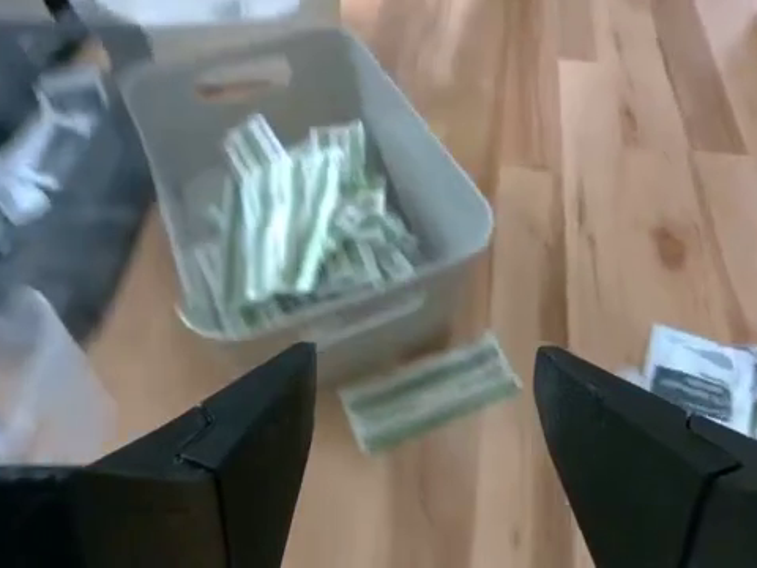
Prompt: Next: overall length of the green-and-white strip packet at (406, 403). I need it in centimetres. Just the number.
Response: 8.5

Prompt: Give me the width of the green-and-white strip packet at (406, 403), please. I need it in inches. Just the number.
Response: 1.3

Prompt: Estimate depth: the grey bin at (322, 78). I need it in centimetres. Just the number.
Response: 32.8

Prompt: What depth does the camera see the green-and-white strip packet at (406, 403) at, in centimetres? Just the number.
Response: 25.3

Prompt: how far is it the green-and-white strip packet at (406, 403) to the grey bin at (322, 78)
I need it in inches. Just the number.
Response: 8.4

